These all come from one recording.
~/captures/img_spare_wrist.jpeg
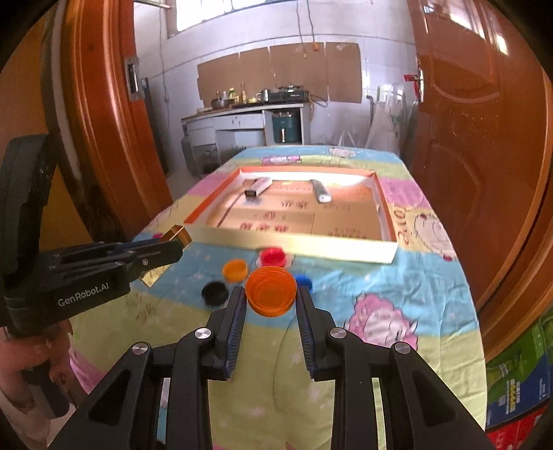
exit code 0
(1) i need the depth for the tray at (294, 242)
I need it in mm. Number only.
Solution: 261
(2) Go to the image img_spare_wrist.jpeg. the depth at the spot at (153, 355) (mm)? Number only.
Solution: 61
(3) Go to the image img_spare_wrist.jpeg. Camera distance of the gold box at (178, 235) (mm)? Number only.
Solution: 173
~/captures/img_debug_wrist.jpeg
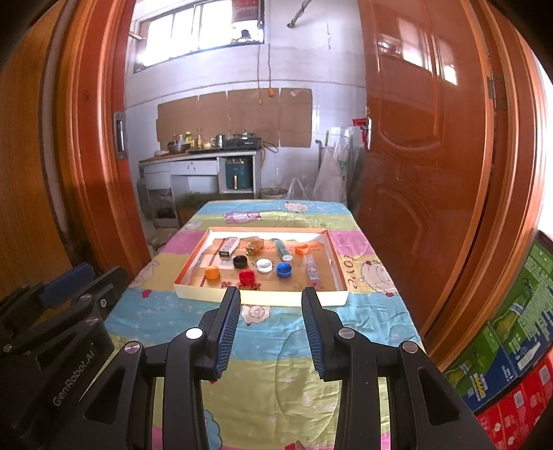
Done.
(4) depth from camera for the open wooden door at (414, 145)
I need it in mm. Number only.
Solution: 589
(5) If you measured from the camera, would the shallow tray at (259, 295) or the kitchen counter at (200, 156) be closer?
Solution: shallow tray
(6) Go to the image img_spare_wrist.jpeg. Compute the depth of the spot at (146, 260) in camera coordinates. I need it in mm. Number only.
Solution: 136
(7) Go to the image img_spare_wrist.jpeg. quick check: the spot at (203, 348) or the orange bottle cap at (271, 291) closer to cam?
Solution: spot at (203, 348)
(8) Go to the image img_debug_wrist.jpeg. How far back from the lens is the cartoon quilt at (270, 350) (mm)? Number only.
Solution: 267
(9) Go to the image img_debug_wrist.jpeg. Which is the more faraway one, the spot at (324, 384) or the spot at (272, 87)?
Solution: spot at (272, 87)
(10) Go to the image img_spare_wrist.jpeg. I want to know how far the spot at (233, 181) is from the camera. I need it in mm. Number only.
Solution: 445
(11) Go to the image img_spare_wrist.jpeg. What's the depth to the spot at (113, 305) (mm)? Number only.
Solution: 223
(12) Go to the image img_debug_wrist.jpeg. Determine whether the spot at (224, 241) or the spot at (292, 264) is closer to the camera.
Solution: spot at (292, 264)
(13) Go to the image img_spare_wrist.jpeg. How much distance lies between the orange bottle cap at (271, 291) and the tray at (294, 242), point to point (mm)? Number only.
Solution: 147
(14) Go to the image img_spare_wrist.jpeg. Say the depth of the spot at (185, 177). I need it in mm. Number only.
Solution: 2470
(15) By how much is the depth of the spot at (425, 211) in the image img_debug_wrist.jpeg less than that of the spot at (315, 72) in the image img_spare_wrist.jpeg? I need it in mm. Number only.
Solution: 1028
